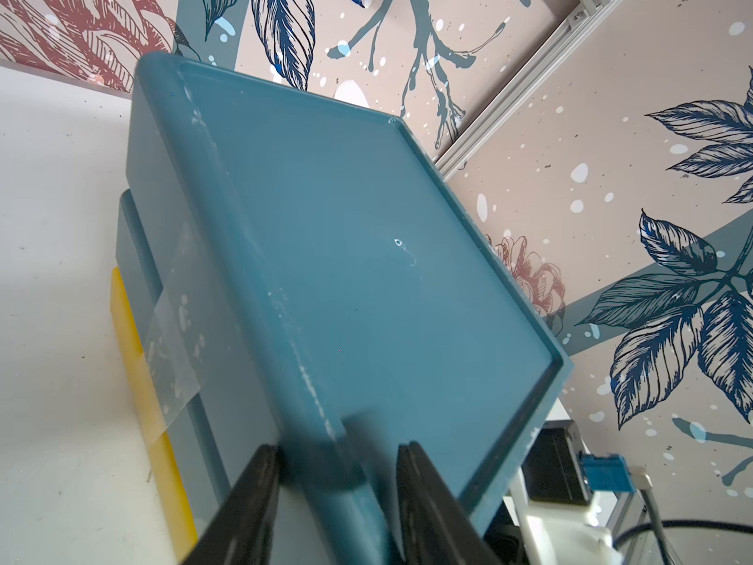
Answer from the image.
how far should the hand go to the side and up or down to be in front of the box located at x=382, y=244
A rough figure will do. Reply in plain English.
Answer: About 0.02 meters to the right and 0.03 meters up.
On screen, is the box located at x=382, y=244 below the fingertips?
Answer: No.
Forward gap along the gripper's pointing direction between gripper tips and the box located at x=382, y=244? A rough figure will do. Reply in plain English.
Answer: About 0.09 meters along the axis.
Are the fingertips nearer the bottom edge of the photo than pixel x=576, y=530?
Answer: No.
